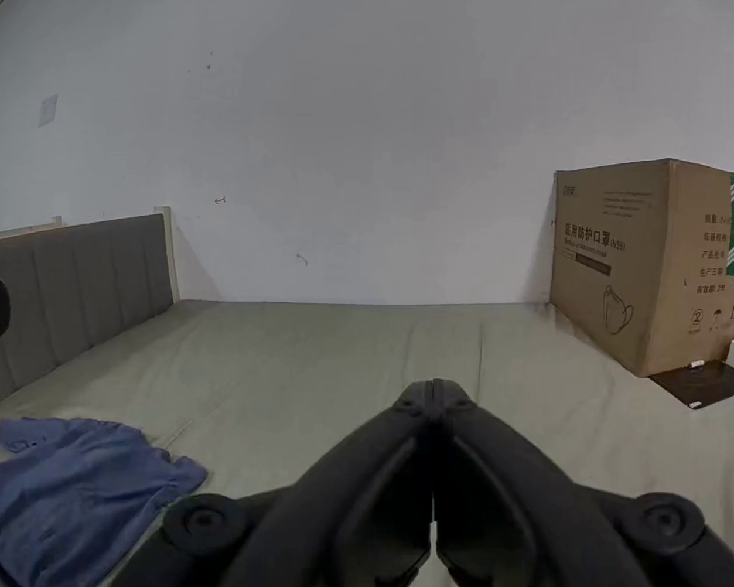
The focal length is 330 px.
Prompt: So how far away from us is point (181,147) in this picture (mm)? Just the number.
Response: 1138

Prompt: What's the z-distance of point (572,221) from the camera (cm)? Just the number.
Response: 91.7

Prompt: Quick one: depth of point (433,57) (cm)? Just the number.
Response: 93.8

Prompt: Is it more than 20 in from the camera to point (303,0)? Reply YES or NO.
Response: YES

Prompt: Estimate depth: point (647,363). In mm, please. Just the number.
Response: 557

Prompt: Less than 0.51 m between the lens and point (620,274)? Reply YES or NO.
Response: NO

